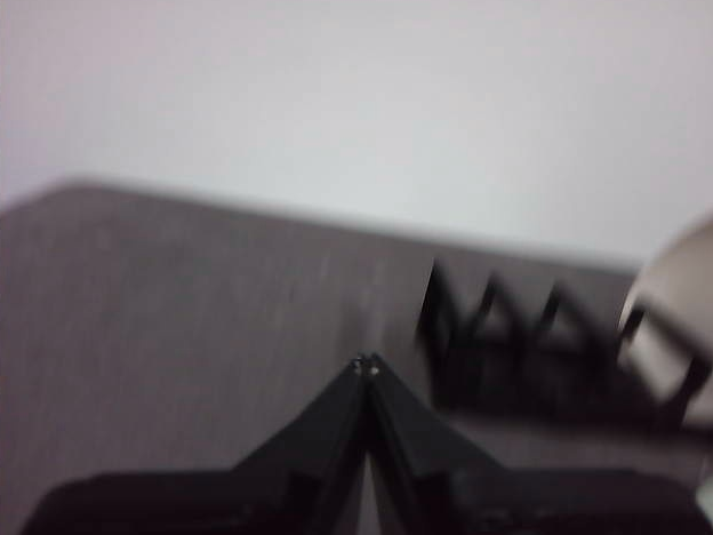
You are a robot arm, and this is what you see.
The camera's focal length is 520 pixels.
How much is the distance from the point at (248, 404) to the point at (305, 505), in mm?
They're about 314 mm apart.
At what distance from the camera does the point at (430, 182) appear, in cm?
That's 73.1 cm.
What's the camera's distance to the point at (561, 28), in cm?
Around 64.3 cm.
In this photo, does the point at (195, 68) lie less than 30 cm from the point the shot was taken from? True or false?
False.
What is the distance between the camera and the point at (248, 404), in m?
0.364 m, roughly.
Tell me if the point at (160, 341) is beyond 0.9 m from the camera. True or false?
False.
